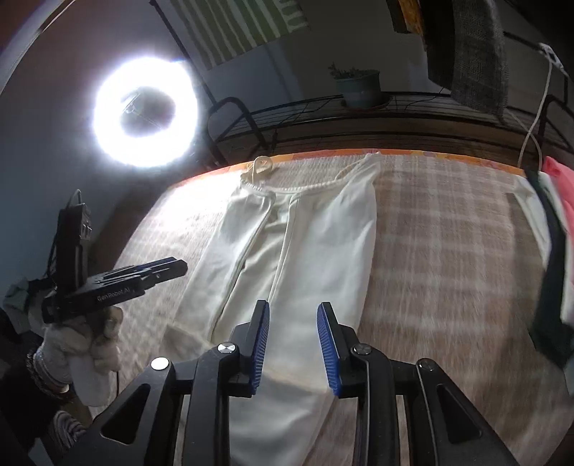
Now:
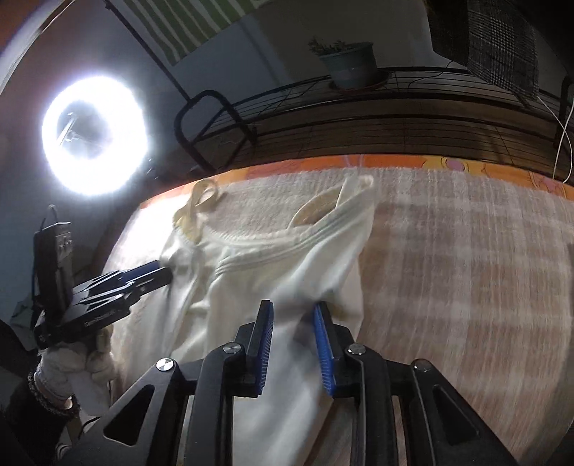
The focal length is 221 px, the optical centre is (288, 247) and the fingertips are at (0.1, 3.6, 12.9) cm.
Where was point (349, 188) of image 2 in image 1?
[371, 159]
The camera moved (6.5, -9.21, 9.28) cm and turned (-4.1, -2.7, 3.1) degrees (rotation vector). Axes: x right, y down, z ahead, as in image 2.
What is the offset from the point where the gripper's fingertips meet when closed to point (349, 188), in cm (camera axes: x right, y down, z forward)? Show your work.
In image 1: (371, 159)
Lens distortion: too large to triangulate
Depth ≈ 13.8 cm
Right of the camera ≈ 4.0 cm
Down from the camera ≈ -3.9 cm
From the fingertips = (right, down, depth) - fingertips = (4.0, -3.9, 13.8) - (0.1, 3.6, 12.9) = (3.9, -7.5, 0.9) cm
Is that point where the fingertips would close? no
